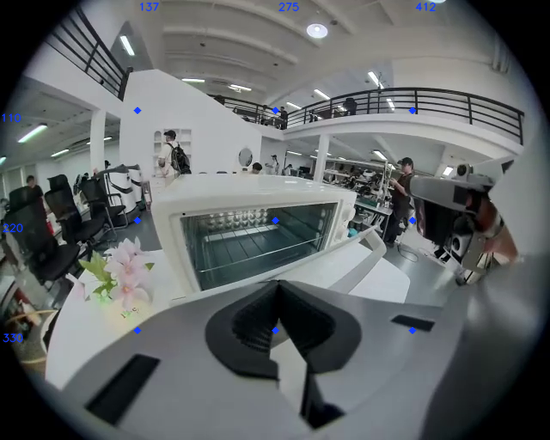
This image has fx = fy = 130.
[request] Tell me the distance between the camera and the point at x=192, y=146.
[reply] 2.66 metres.
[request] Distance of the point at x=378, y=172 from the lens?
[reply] 2.89 metres.
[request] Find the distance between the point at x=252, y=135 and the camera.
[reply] 3.46 metres.
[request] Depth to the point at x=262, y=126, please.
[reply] 4.44 metres.
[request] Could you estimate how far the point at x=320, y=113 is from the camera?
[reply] 3.86 metres.
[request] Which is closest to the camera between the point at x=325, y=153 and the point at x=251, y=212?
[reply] The point at x=251, y=212.
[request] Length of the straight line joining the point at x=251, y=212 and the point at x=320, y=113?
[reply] 5.48 metres.
